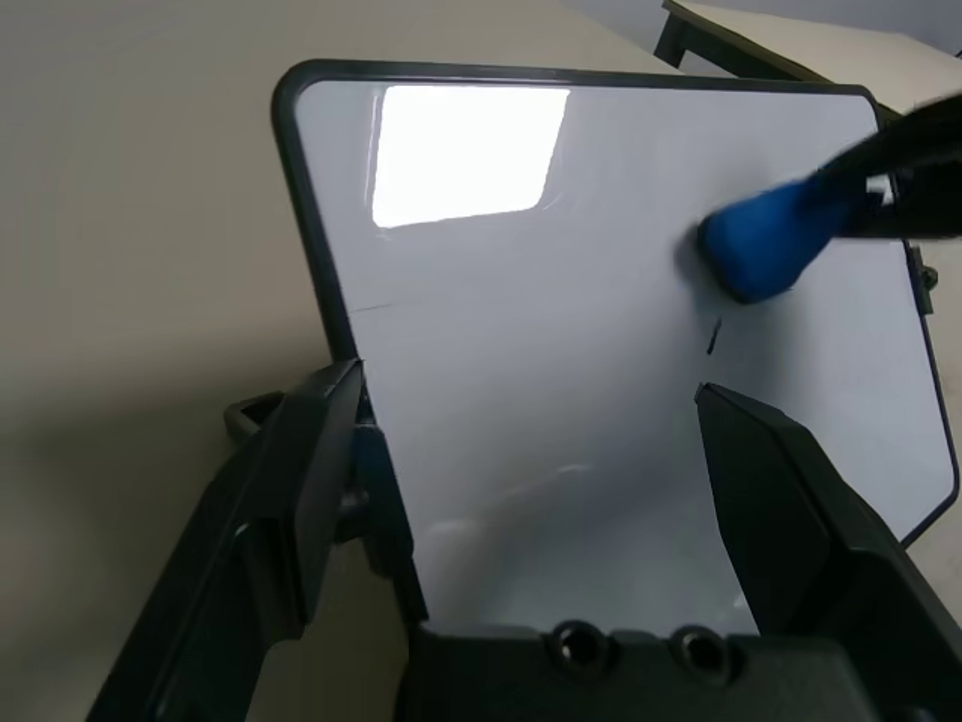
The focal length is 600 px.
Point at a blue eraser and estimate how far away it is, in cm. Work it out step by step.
Pixel: (759, 241)
Edges: (764, 194), (802, 271)
Size in pixels = √((802 − 764)² + (271 − 194)²) = 86 px
Actual size ≈ 2.7 cm
Depth = focal length × actual size ÷ size in pixels = 600 × 2.7 ÷ 86 = 18.8 cm
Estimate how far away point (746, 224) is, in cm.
17.9
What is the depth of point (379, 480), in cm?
11.6
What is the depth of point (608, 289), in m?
0.160
